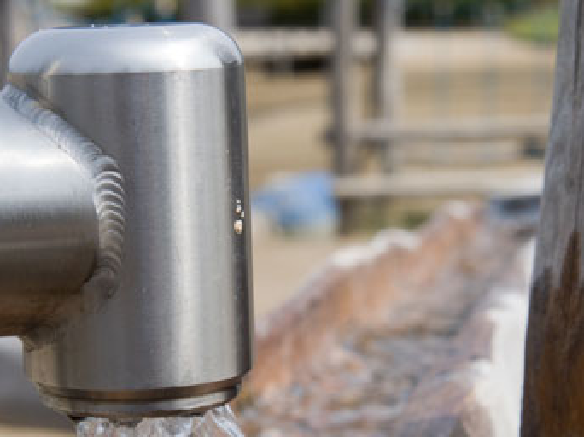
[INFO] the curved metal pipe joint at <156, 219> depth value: 55.1 centimeters.
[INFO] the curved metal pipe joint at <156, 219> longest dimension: 11.0 centimeters.
